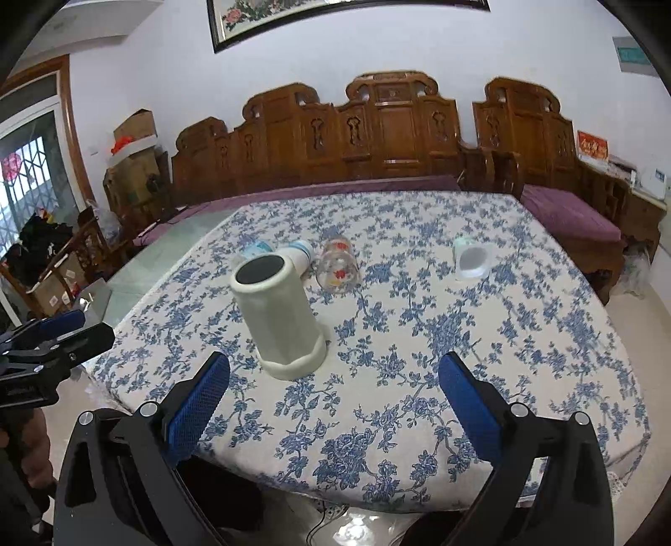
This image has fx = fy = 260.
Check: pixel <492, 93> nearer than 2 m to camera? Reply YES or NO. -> YES.
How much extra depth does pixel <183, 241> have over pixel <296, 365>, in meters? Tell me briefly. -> Pixel <183, 241> sits 0.508 m further back.
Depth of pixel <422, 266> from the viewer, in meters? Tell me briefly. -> Roughly 0.442 m from the viewpoint.
